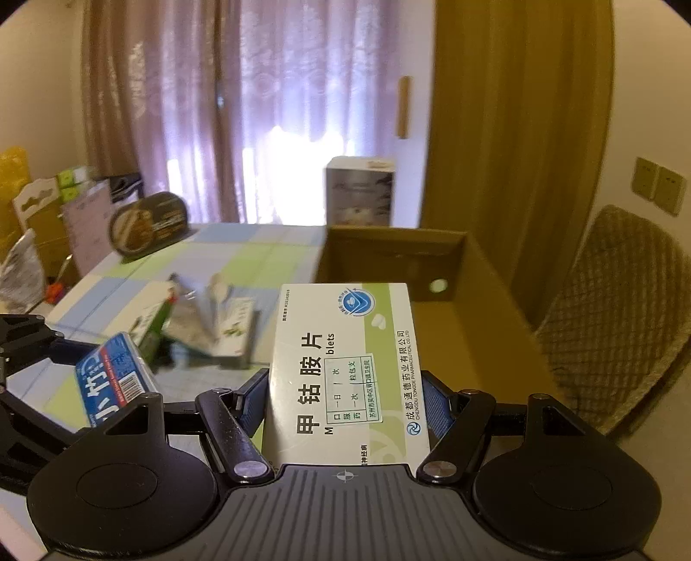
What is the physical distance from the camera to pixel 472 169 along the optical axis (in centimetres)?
67.5

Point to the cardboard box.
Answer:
(475, 328)

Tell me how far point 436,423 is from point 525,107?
778 millimetres

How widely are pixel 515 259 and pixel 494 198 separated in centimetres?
19.7

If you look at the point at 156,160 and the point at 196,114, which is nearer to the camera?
the point at 196,114

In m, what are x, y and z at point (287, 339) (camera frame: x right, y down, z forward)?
(-0.025, 0.019, 0.145)

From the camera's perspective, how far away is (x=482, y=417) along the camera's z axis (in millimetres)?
79

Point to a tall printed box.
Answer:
(359,192)

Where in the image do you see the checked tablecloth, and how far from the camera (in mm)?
(242, 250), 679 mm

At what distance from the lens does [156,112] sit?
1.296 meters

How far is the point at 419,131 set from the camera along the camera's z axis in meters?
0.741

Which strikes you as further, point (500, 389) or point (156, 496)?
point (500, 389)

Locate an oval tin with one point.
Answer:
(149, 225)

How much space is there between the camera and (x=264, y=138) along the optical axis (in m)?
1.407

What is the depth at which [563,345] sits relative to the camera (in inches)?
27.75

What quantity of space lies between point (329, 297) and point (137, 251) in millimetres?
676

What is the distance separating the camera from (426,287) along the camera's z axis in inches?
20.26

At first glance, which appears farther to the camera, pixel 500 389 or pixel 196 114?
pixel 196 114

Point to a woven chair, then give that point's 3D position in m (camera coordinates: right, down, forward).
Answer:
(613, 319), at (0.598, 0.047, 0.529)

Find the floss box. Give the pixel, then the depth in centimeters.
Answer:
[115, 380], 16.1 centimeters

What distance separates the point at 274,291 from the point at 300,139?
1137mm

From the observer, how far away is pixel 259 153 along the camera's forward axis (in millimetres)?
1441

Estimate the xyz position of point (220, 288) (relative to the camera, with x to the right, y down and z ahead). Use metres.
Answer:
(-0.216, -0.019, 0.544)
